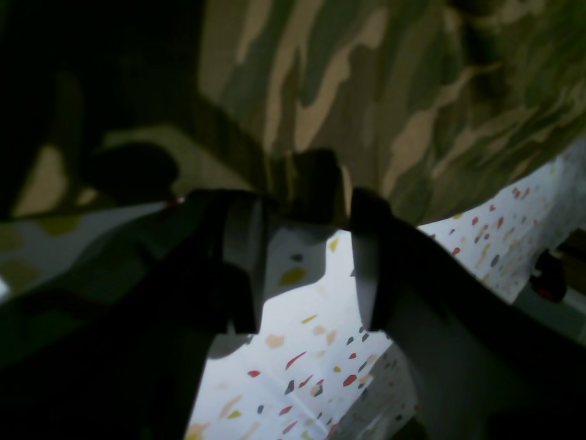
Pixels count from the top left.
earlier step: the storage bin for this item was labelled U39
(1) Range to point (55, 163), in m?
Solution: Somewhere near 0.085 m.
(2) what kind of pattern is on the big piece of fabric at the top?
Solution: it has a camouflage pattern in greens, browns and tan.
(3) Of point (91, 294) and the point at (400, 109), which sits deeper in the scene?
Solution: The point at (400, 109) is deeper.
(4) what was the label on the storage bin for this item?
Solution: the storage bin was labelled U39.
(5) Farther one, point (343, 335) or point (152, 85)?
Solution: It would be point (343, 335).
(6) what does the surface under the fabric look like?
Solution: white with colourful speckles
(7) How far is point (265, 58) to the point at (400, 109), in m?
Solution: ~0.065 m
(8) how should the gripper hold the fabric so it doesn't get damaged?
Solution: pinch it gently, don't yank
